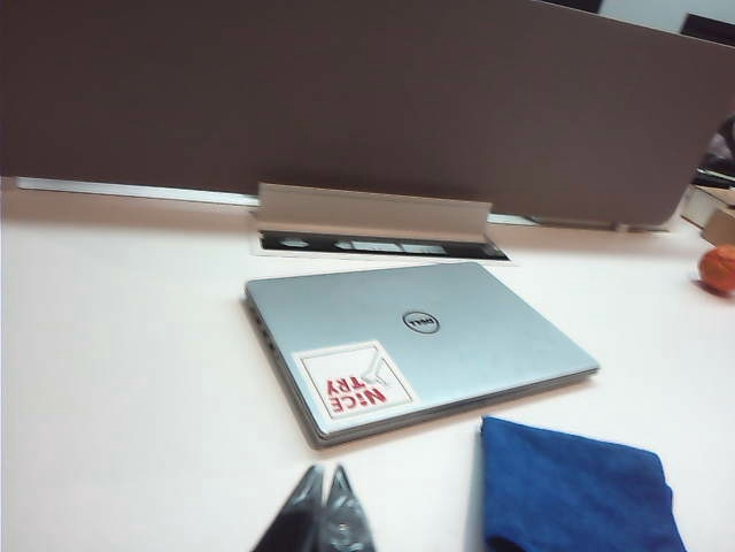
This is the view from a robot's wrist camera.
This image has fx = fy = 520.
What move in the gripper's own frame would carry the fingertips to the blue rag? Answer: 0.151m to the right / 0.261m down / 0.211m forward
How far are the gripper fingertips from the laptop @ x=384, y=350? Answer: 0.414m
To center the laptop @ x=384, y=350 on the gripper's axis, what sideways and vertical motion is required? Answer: 0.013m to the right / 0.229m down
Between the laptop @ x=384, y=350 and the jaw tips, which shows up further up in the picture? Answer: the laptop @ x=384, y=350
